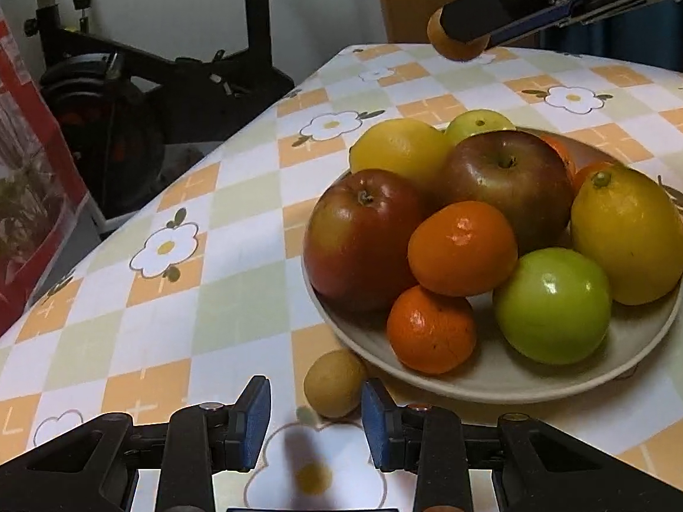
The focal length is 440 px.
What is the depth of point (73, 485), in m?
0.063
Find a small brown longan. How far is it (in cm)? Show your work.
Pixel: (335, 383)
Edge pixels: (324, 420), (343, 348)
Apparent span = √((343 - 324)² + (420 - 348)²) = 74 px
Real span ≈ 3.0 cm
Distance from the camera = focal length · real span / apparent span = 440 · 3.0 / 74 = 17.8 cm
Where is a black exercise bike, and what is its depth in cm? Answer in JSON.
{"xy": [158, 62], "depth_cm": 99.3}
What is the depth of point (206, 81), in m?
1.010
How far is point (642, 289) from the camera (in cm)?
14.2
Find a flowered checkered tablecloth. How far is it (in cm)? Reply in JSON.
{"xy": [181, 298], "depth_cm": 25.7}
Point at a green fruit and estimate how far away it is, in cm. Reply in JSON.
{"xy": [553, 307], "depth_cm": 13.8}
